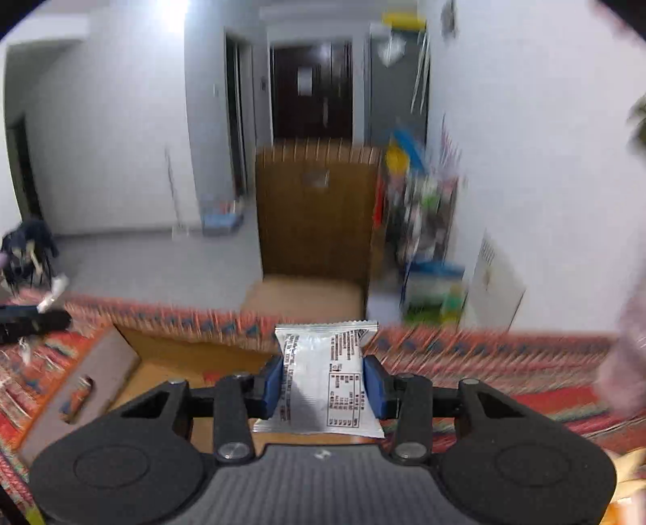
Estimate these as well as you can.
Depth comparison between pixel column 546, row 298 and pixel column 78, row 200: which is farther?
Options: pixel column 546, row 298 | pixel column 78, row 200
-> pixel column 78, row 200
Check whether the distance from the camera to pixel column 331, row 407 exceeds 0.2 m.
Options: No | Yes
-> No
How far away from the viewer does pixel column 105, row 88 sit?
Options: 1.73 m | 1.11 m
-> 1.73 m
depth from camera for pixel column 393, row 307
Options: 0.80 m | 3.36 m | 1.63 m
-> 1.63 m
